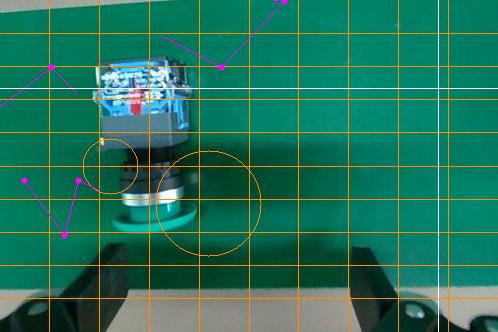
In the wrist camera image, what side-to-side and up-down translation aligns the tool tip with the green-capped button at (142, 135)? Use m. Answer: left: 0.046, up: 0.050
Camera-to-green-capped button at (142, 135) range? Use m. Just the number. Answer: 0.173
